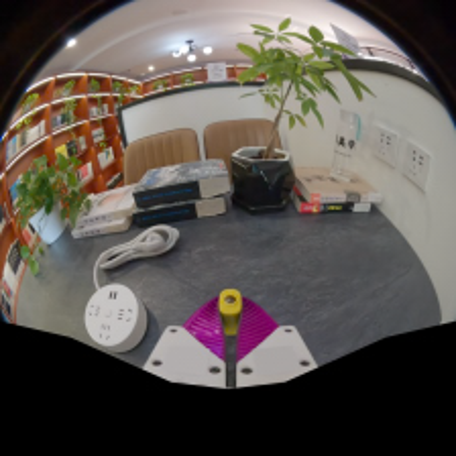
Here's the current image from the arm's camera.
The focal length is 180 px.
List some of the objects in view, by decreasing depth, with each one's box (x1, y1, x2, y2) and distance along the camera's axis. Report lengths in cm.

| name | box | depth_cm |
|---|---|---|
| potted plant | [153, 79, 169, 92] | 307.6 |
| white book | [98, 147, 114, 169] | 220.0 |
| brown leather chair | [204, 118, 281, 177] | 82.7 |
| brown leather chair | [124, 128, 200, 185] | 76.1 |
| white book | [75, 185, 136, 226] | 38.2 |
| thick black book | [132, 195, 226, 228] | 36.6 |
| beige book | [295, 167, 383, 204] | 36.2 |
| white book | [71, 216, 132, 238] | 35.7 |
| thick black book | [132, 159, 230, 208] | 33.3 |
| round white power strip | [86, 283, 147, 352] | 16.9 |

